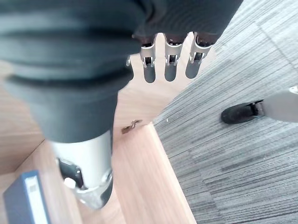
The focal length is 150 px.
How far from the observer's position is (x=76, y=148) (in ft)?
0.30

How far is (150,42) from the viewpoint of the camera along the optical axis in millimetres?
135

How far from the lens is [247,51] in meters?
0.60

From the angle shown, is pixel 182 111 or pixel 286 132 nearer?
pixel 286 132

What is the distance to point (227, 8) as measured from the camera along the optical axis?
64 millimetres

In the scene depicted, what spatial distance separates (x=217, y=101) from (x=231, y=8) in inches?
25.62

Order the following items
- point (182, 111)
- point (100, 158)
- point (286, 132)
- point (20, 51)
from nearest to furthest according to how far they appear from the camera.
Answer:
1. point (20, 51)
2. point (100, 158)
3. point (286, 132)
4. point (182, 111)

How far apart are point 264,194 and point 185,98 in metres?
0.49

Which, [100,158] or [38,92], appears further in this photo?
[100,158]

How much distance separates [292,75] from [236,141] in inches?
12.06

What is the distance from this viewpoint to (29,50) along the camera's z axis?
4.8cm

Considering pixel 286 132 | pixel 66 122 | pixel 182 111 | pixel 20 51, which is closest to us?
pixel 20 51

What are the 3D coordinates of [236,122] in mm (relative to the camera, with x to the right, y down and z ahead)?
(383, 11, 597)

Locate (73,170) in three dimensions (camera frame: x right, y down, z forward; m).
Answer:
(-0.051, 0.037, 0.109)

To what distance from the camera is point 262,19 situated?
0.58m

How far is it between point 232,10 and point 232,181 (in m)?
0.70

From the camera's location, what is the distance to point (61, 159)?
0.340 feet

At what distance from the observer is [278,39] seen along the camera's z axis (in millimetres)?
558

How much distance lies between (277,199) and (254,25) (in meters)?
0.68

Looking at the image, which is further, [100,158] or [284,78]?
[284,78]

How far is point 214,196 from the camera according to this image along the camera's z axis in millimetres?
647

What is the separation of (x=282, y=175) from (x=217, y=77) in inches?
17.18

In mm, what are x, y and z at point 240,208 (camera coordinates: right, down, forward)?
(402, 364, 600)
